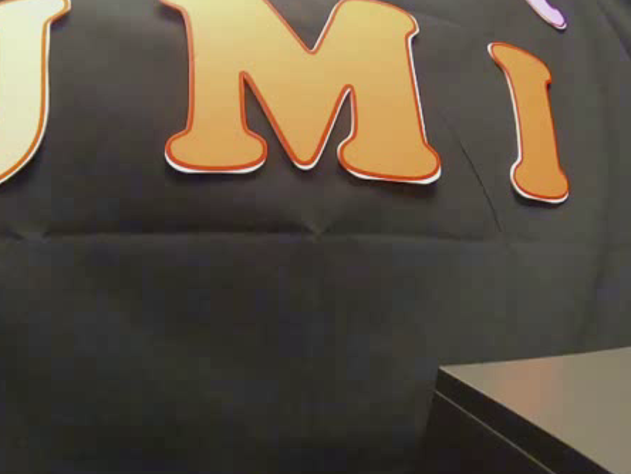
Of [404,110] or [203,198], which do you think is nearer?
[203,198]

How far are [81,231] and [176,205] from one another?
0.119m

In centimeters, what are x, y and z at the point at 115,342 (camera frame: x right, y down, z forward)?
(-23.7, 14.5, 49.9)

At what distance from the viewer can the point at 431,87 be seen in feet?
2.117

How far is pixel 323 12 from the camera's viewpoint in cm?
59.5

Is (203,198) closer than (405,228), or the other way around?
(203,198)

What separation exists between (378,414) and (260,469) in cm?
19.0

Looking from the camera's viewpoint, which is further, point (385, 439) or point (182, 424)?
point (385, 439)

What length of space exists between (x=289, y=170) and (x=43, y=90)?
0.326m

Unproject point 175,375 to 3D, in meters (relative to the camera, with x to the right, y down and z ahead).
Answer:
(-0.167, 0.195, 0.522)

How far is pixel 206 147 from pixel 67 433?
0.461 meters

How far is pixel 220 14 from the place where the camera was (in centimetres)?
54.2

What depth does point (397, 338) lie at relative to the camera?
24.32 inches

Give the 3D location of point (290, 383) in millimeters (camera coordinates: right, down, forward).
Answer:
(-25, 214, 569)

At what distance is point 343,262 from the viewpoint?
1.929ft

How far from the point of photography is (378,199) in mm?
605

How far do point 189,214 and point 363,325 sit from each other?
0.907 feet

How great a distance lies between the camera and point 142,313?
509 mm

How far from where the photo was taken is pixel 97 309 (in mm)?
493

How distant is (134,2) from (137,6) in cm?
1.0

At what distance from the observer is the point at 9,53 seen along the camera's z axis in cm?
45.7
